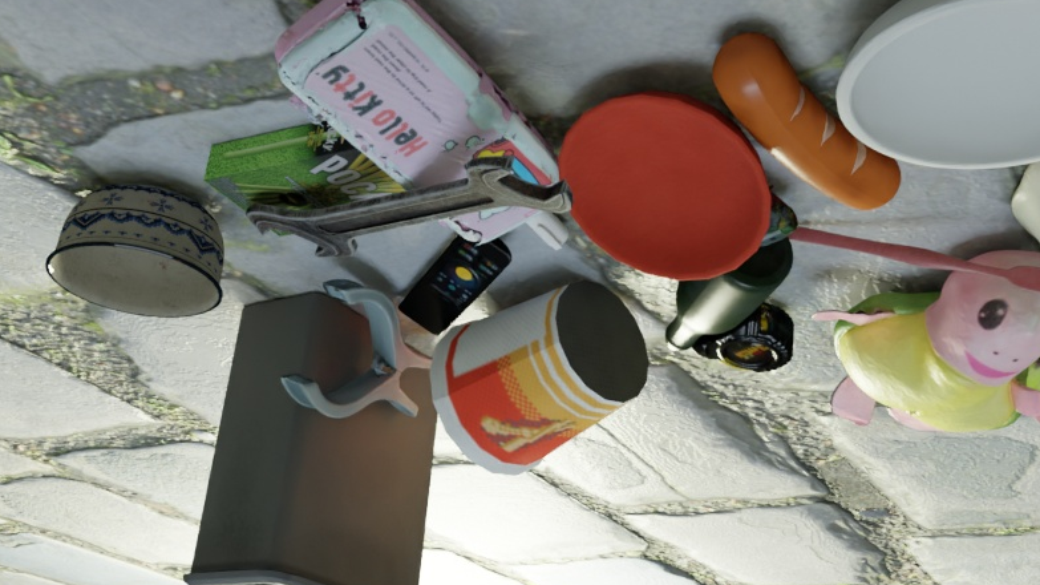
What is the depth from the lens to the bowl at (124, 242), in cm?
82.6
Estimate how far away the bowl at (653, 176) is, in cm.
68.1
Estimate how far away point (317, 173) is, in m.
0.744
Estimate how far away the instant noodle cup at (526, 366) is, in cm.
90.7
